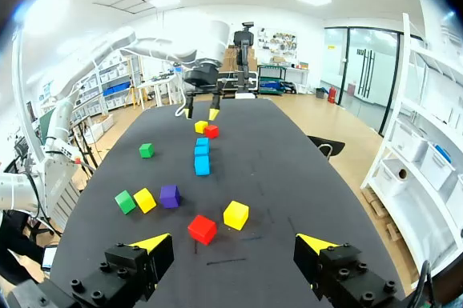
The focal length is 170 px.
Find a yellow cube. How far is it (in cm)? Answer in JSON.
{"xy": [237, 211], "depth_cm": 25.9}
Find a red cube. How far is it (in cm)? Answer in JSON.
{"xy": [201, 229], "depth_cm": 23.4}
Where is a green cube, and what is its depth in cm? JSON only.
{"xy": [125, 201], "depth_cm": 26.7}
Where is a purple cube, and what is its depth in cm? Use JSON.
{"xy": [169, 194], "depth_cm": 28.2}
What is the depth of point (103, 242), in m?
0.22
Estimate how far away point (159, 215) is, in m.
0.28
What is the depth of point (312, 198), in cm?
31.7
